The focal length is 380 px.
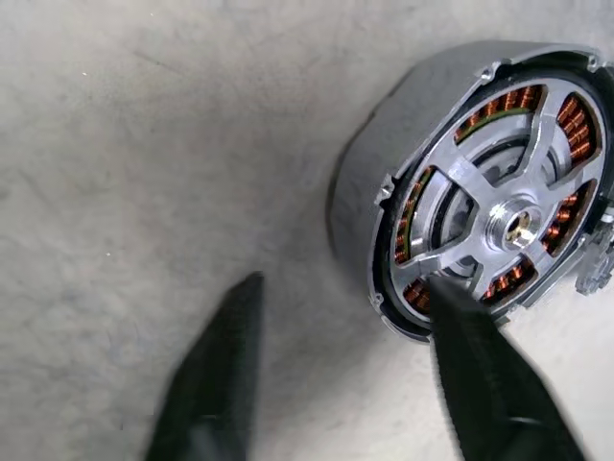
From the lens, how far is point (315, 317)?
0.13 meters

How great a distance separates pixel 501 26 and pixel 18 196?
0.13m

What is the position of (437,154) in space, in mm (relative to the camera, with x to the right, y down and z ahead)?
(32, -18, 91)

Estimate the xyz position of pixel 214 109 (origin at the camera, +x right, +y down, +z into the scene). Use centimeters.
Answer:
(-2.2, -2.9, 9.2)

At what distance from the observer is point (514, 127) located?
9.9 centimetres

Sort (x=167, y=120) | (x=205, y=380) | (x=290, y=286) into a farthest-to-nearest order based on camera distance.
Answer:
(x=290, y=286) > (x=167, y=120) > (x=205, y=380)

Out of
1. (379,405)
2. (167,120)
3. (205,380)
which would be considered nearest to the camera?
(205,380)

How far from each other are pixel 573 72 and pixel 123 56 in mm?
108

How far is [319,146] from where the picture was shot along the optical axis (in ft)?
0.35

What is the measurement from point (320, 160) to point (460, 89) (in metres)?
0.04

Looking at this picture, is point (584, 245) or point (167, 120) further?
point (584, 245)

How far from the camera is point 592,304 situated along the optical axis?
0.697ft

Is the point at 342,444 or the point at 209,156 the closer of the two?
the point at 209,156

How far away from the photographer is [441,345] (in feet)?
0.28

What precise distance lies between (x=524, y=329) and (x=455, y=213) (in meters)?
0.12

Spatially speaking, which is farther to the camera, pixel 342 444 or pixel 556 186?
pixel 342 444

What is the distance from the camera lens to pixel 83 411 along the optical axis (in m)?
0.11

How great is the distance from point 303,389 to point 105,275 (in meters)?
0.09

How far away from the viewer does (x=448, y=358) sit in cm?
8.2

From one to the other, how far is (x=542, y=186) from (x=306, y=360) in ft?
0.32

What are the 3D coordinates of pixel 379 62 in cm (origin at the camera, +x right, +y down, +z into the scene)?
(2.1, -4.6, 10.3)

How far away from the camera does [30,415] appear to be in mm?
101

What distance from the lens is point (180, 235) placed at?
0.330 ft
